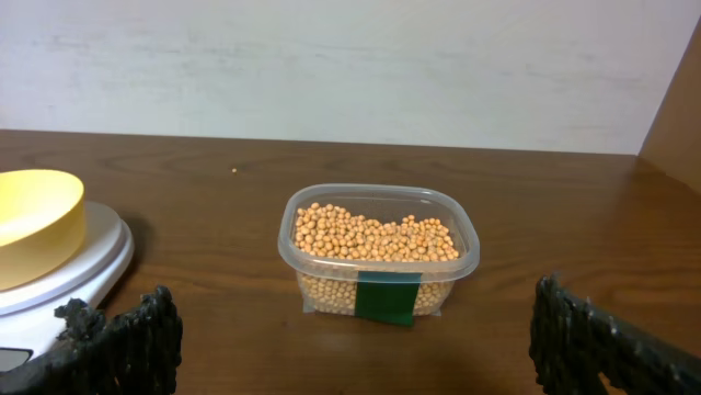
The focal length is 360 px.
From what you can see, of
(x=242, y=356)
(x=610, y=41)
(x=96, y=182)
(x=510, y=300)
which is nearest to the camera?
(x=242, y=356)

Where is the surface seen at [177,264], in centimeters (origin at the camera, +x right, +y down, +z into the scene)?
(-16.3, 6.7, 34.2)

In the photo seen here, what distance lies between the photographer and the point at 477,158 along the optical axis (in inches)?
23.31

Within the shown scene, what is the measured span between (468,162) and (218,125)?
41.9cm

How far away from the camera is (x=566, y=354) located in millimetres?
74

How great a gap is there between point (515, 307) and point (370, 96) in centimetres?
39.5

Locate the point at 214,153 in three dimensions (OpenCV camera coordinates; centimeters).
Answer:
(-20.8, -6.7, 55.7)

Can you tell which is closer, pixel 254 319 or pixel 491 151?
pixel 254 319

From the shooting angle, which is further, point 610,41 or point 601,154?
point 601,154

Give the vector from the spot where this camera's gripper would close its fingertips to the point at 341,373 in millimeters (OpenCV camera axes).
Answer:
(-4, 93, 160)

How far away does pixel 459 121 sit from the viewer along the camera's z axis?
24.22 inches

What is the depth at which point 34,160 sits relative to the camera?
0.51 m

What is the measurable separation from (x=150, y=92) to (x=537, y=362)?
637mm

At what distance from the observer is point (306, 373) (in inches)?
9.99

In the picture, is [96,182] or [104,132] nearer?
[96,182]

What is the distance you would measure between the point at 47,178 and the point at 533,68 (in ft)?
2.15

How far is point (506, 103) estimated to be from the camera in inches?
23.72

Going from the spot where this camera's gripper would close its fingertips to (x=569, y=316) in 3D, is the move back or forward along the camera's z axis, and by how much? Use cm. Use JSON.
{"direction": "back", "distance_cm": 1.8}

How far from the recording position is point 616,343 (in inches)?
2.55

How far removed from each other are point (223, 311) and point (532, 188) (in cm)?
44.1

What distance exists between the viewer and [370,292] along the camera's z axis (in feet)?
0.88

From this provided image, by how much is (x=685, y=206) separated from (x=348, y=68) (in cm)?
52.4

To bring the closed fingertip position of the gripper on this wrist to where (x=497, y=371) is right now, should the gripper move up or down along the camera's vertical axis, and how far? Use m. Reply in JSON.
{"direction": "down", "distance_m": 0.095}

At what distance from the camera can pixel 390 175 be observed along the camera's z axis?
52.2 cm

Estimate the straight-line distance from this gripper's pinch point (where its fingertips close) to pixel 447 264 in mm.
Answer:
176

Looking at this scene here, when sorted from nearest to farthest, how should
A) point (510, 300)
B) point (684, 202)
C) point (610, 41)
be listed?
1. point (510, 300)
2. point (684, 202)
3. point (610, 41)

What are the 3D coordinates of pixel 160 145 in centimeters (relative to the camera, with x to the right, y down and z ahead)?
(-30.1, -8.1, 57.2)
